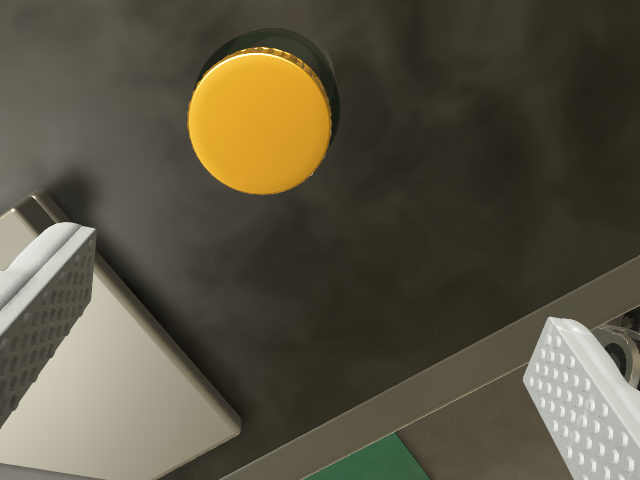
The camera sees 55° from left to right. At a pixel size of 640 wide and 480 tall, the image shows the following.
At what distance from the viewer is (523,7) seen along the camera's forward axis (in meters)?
0.37

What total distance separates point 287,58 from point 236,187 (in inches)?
2.27

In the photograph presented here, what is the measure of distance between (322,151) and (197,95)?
0.06 m

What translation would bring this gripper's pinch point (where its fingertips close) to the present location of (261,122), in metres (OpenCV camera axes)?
(-0.024, -0.065, 0.100)

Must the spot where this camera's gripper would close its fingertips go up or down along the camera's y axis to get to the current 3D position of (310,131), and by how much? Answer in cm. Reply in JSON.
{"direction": "up", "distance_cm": 6.2}

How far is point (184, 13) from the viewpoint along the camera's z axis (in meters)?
0.37

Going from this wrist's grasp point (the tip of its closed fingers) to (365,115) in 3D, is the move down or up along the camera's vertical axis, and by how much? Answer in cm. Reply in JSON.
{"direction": "up", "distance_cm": 9.7}

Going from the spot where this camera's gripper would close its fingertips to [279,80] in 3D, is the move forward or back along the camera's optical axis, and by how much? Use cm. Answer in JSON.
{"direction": "forward", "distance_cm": 9.4}

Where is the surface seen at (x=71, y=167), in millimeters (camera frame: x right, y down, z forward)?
(-164, -48, 404)

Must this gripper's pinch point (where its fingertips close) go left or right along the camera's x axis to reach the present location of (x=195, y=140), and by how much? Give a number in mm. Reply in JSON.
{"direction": "left", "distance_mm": 52}

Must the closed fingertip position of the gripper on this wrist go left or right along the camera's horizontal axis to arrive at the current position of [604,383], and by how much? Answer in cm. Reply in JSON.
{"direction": "right", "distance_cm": 5.9}

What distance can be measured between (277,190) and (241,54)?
0.06m

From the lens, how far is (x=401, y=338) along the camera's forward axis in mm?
454

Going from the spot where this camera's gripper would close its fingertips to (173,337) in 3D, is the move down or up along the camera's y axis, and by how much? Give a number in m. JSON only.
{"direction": "down", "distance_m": 0.055}

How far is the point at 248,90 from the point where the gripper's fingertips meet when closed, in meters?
0.13

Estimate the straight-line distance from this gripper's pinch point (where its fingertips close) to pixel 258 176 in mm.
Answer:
120

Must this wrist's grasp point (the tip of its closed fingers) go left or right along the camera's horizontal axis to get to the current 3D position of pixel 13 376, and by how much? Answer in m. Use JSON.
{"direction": "left", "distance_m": 0.055}

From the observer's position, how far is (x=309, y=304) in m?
0.44

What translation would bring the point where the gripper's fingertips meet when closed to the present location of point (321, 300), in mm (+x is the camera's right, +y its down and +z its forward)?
(1, 27, 290)

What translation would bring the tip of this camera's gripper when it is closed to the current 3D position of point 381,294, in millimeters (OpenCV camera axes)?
(44, 22, 289)
